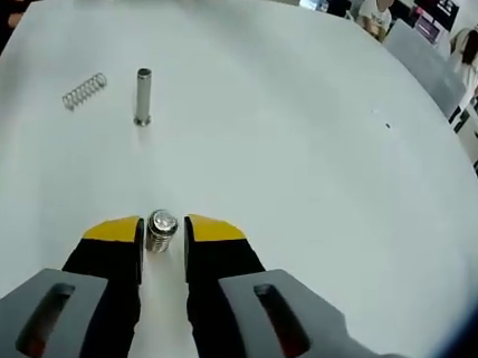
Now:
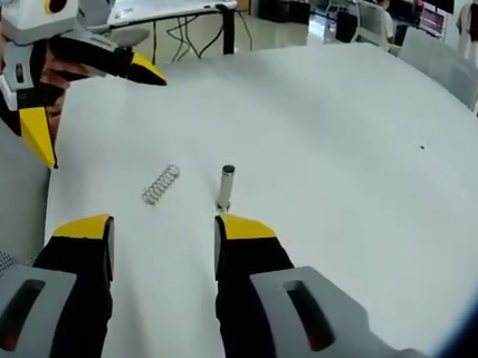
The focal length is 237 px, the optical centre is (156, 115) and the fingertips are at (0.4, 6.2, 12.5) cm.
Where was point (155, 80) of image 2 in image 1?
out of view
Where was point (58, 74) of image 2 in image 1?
out of view
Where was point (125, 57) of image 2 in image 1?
out of view
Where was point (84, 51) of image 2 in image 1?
out of view
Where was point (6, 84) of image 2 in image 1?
out of view
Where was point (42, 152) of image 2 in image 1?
out of view
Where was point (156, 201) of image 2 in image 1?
[76, 106]
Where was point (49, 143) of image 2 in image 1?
out of view
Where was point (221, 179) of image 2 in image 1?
[137, 83]
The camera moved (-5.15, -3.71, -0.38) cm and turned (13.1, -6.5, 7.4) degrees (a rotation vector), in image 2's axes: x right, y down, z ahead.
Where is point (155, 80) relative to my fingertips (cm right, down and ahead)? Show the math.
Match in image 1: out of view, so can't triangulate
Depth by eye: about 26.3 cm
Right of the camera = (x - centre x) * depth / focal length = (155 - 156) * 26.3 / 237 = -0.1 cm
Down from the camera = (y - centre y) * depth / focal length = (80 - 115) * 26.3 / 237 = -3.9 cm
Offset = (right, down, depth) - fingertips = (-0.1, -3.9, 26.3) - (0.4, 6.2, 12.5) = (-0.5, -10.1, 13.8) cm
Would the fingertips close on that exact spot? no
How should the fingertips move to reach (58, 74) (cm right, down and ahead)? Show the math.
Match in image 1: out of view, so can't triangulate
Depth by eye: about 27.8 cm
Right of the camera: about -12.4 cm
Down from the camera: about -5.3 cm
Offset = (right, down, depth) - fingertips = (-12.4, -5.3, 27.8) - (0.4, 6.2, 12.5) = (-12.8, -11.5, 15.3) cm
Would the fingertips close on that exact spot? no
